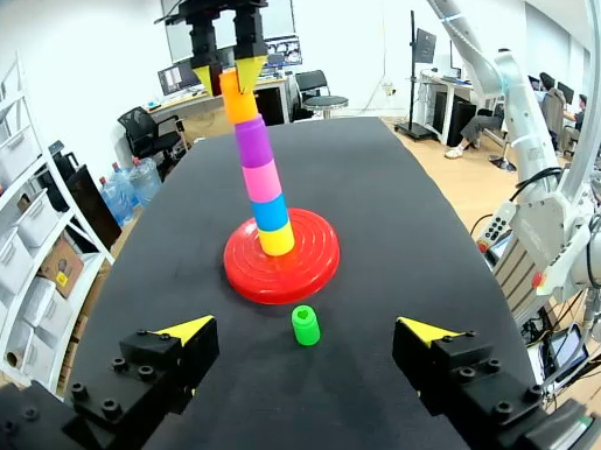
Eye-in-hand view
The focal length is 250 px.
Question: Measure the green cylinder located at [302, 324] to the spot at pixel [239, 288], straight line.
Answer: 12 centimeters.

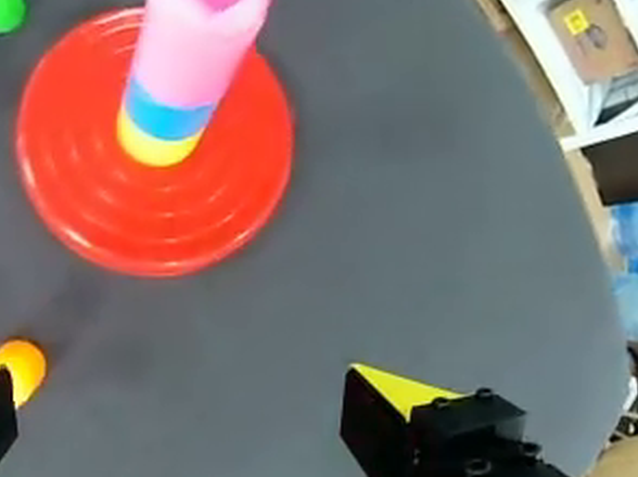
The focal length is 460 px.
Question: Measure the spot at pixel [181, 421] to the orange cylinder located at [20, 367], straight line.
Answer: 11 centimeters.

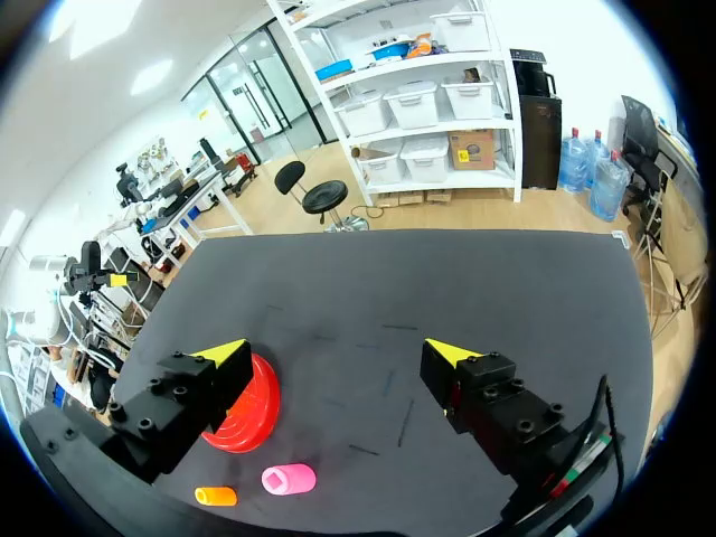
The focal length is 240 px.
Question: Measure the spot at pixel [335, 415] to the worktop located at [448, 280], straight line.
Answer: 23 centimeters.

